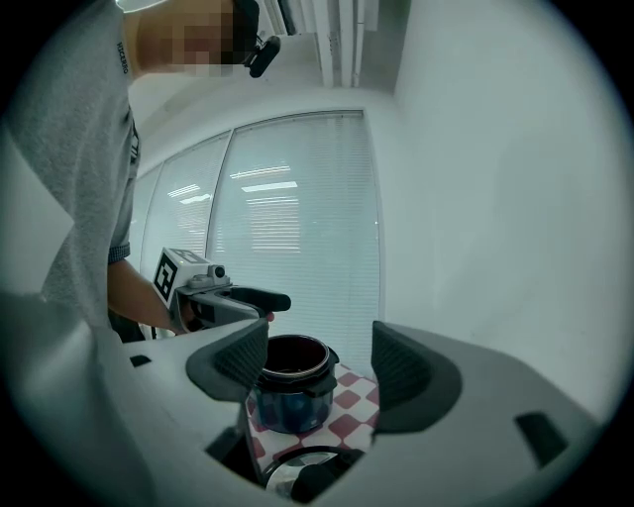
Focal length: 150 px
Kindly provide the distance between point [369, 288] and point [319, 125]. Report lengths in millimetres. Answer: 1137 mm
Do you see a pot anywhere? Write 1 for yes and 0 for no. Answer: 1
